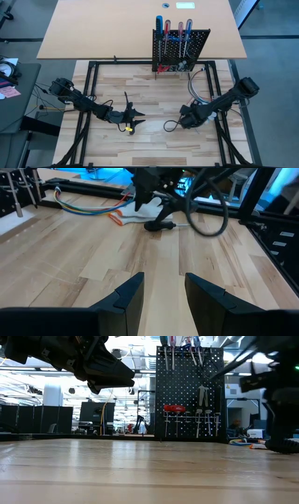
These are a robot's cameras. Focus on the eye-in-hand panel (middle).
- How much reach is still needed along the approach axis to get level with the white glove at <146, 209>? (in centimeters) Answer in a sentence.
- The remaining forward travel before the fingers are even with the white glove at <146, 209> is 40.3 centimeters.
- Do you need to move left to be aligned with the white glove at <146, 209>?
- Yep
